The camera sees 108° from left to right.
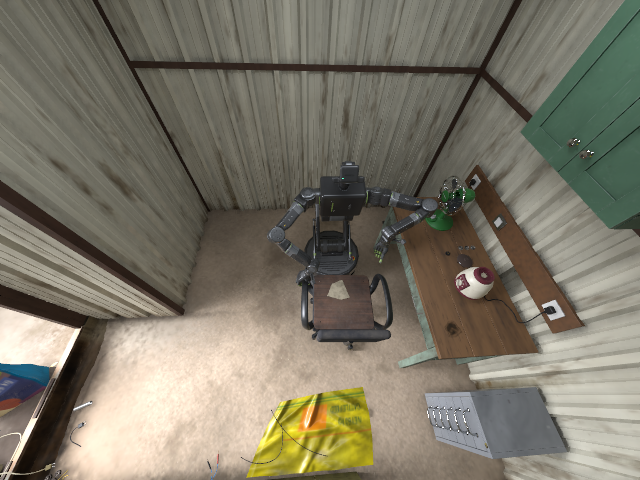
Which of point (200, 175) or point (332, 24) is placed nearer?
point (332, 24)

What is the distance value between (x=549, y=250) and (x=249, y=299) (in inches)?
85.53

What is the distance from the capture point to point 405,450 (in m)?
1.638

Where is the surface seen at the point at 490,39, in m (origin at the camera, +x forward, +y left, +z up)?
(1.561, -1.134, 1.333)

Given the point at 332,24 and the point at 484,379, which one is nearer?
the point at 332,24

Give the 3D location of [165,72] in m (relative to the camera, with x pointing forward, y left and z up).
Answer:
(1.586, 1.044, 1.132)

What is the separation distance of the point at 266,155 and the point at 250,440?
224.8cm

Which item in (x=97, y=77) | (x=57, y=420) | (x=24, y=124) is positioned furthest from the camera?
(x=57, y=420)

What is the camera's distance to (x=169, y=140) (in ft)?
6.525

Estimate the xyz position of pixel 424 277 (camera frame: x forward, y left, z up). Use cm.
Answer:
(154.4, -68.8, -24.7)

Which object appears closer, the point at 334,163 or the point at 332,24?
the point at 332,24

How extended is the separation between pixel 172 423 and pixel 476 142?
3.039 m

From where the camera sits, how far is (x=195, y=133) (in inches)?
77.78

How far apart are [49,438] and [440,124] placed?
147.26 inches

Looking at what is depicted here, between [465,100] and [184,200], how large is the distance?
2564mm

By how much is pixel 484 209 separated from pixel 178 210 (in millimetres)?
2482

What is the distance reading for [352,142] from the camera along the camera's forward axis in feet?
7.019

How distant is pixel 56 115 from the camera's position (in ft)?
3.541

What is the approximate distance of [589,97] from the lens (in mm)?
885

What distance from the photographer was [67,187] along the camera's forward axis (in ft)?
3.678

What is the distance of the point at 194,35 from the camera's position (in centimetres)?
145.5

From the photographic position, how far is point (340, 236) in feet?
7.629

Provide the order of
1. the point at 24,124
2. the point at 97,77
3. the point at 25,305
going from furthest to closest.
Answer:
the point at 25,305, the point at 97,77, the point at 24,124
